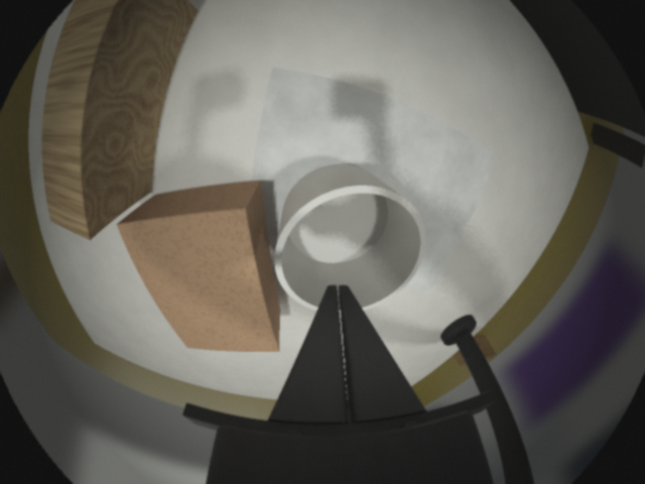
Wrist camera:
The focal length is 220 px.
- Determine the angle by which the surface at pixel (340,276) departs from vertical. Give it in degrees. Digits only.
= 1
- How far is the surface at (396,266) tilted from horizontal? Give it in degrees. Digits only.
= 89
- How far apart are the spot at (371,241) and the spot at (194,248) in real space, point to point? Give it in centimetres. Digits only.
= 18
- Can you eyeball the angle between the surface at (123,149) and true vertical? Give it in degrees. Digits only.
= 0
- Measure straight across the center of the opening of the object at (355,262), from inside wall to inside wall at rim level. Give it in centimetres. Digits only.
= 11
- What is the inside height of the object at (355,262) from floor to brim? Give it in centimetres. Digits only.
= 7
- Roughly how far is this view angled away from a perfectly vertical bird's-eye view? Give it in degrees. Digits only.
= 33
